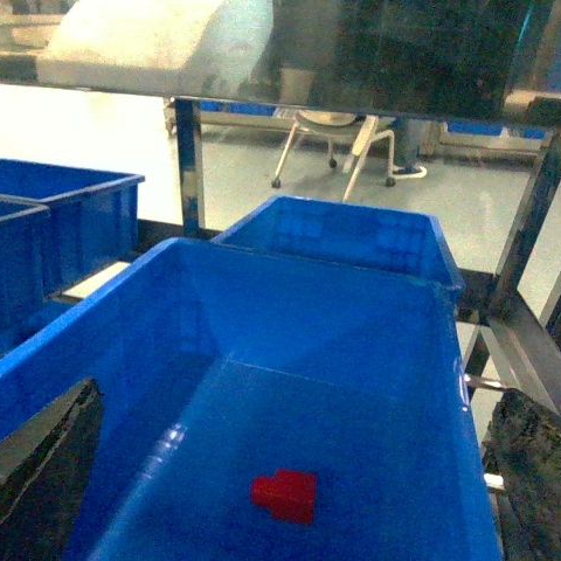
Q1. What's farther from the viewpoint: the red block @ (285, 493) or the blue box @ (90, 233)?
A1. blue box

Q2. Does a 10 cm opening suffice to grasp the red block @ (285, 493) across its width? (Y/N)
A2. Y.

